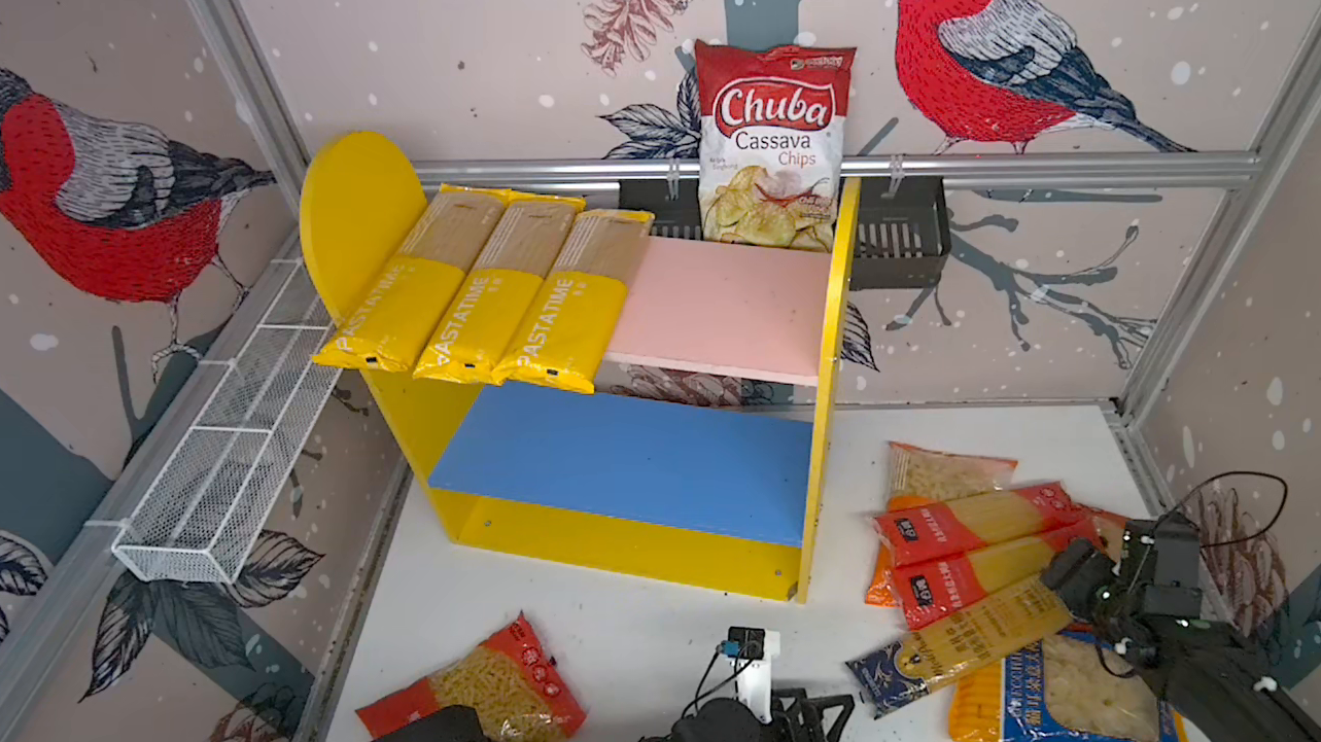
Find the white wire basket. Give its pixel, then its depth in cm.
(193, 525), 70.6 cm
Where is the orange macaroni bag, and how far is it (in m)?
(915, 474), 1.092 m
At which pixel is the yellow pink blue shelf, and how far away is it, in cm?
(699, 451), 99.7 cm
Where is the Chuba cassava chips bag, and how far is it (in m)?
(772, 117), 0.858 m
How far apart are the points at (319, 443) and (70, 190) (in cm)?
42.4
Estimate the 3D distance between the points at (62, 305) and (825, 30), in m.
0.80
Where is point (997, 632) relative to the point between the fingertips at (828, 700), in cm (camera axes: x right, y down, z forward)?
21.3, -5.5, 8.7
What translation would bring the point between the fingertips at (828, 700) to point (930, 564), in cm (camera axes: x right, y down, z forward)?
15.2, -12.8, 15.9
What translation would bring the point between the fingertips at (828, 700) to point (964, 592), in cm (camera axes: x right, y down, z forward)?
19.1, -9.5, 14.2
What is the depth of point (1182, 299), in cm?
109.2
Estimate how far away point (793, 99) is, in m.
0.85
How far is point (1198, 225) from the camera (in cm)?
103.2
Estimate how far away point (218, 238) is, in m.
0.83
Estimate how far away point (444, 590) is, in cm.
103.0
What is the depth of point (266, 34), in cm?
83.0
